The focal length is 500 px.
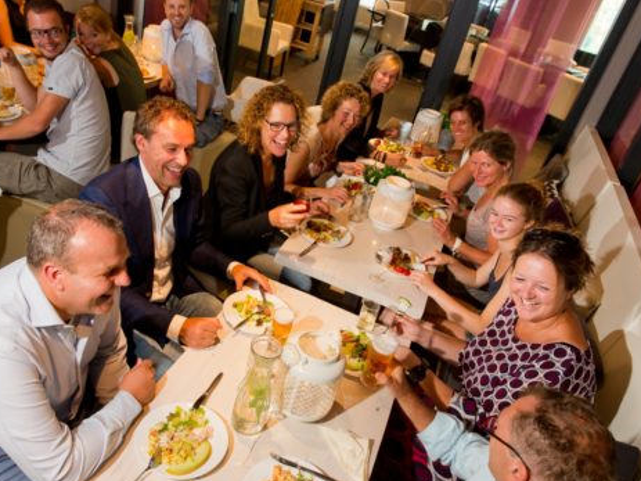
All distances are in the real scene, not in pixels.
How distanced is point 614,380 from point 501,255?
71 cm

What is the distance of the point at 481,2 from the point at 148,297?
3945 mm

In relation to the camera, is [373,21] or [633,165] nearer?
[633,165]

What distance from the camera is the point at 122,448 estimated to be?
4.07ft

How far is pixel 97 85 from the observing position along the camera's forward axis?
2.66 m

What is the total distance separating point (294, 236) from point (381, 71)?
2.03 m

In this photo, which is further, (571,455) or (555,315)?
(555,315)

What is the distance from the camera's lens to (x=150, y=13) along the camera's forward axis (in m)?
5.31

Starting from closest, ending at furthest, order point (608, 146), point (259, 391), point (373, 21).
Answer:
point (259, 391), point (608, 146), point (373, 21)

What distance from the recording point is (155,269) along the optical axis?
6.87 feet

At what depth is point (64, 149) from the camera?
2660mm

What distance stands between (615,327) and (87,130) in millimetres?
2754

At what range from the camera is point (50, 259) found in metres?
1.20

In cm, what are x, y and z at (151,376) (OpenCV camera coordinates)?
(-48, 38, 139)

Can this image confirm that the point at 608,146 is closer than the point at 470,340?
No

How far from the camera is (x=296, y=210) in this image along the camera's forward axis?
2232 millimetres

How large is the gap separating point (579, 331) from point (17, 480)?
1.79 m

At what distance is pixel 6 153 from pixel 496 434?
9.09 ft

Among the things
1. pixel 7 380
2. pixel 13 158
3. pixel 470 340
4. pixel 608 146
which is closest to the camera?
pixel 7 380

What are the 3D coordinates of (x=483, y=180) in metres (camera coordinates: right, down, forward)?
(0.93, -0.34, 2.90)

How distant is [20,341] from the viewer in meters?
1.14

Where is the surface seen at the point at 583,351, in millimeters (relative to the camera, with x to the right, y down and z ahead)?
(879, 371, 1722)

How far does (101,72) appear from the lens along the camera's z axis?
311cm
